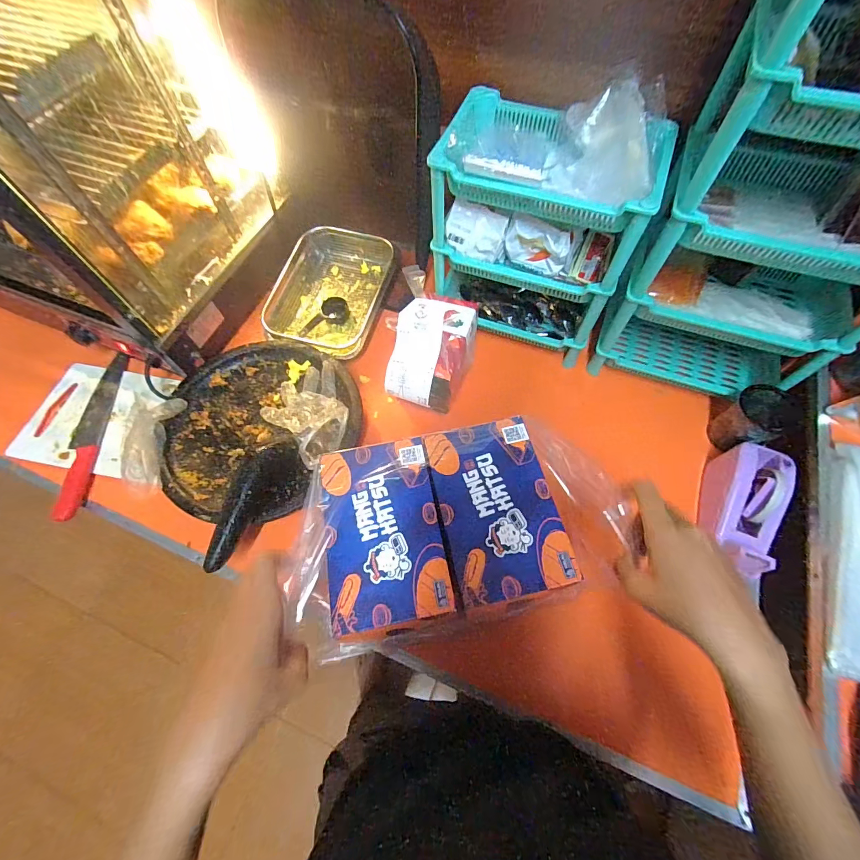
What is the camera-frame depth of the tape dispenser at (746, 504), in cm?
58.0
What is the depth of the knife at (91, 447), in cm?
70.1
